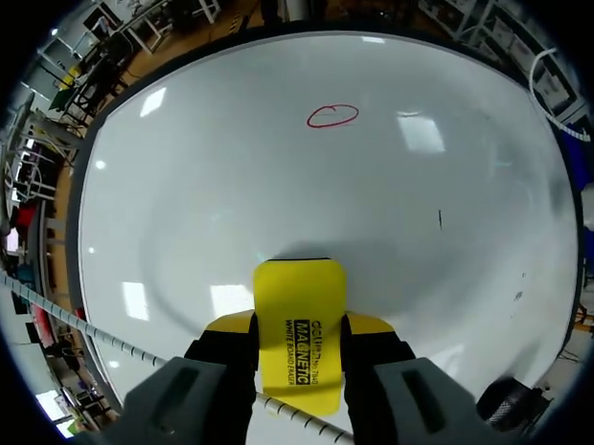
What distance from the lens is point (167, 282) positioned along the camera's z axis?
0.139 m

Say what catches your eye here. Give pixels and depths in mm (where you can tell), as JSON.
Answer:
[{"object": "red ring", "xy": [332, 115]}, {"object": "whiteboard", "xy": [228, 204], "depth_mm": 141}, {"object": "yellow eraser", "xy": [299, 322], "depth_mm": 92}]

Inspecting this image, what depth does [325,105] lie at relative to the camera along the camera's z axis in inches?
5.65

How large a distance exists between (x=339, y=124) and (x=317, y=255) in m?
0.099

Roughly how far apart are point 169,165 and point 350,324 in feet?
0.623

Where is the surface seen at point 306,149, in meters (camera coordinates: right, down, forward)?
(0.006, -0.053, 0.139)

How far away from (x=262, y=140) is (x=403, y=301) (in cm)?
15.6

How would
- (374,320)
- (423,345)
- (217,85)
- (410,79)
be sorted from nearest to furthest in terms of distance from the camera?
(374,320), (423,345), (410,79), (217,85)

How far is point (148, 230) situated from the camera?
0.148m

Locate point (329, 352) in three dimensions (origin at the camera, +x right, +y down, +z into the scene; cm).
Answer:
(1.7, 6.8, 8.8)

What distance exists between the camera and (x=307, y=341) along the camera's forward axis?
0.295 ft

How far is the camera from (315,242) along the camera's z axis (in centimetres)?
12.9

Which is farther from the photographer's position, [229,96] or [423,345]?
[229,96]

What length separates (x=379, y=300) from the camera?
0.119 metres

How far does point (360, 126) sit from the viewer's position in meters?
0.137

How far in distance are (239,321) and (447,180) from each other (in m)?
0.170

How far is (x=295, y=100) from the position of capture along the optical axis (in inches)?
5.81
